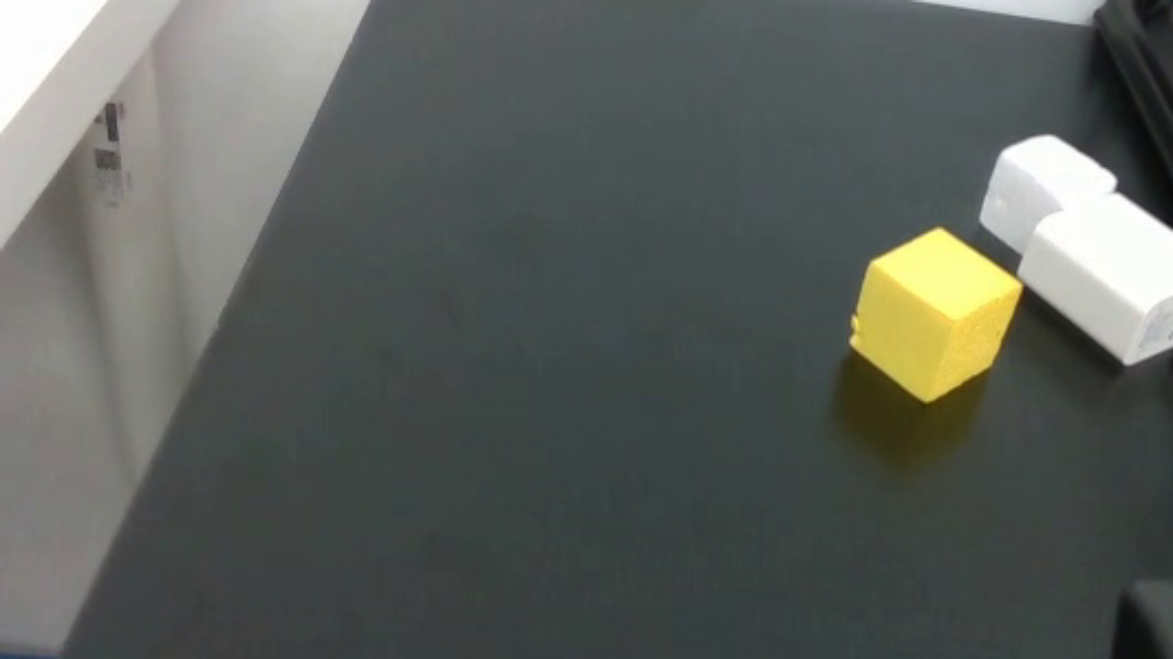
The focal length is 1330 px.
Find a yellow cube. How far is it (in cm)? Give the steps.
Pixel: (938, 303)
Edges: (888, 375), (973, 252)
Size in pixels = √((973 - 888)² + (375 - 252)²) = 150 px
Actual size ≈ 5.0 cm
Distance from the camera = focal length × actual size / size in pixels = 1330 × 5.0 / 150 = 44.3 cm
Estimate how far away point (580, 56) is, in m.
0.586
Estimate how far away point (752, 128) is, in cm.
55.8
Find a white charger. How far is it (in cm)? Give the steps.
Pixel: (1105, 263)
Edges: (1096, 338), (1172, 230)
Size in pixels = √((1172 - 1096)² + (338 - 230)²) = 132 px
Actual size ≈ 5.0 cm
Distance from the camera = focal length × actual size / size in pixels = 1330 × 5.0 / 132 = 50.4 cm
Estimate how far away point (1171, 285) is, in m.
0.458
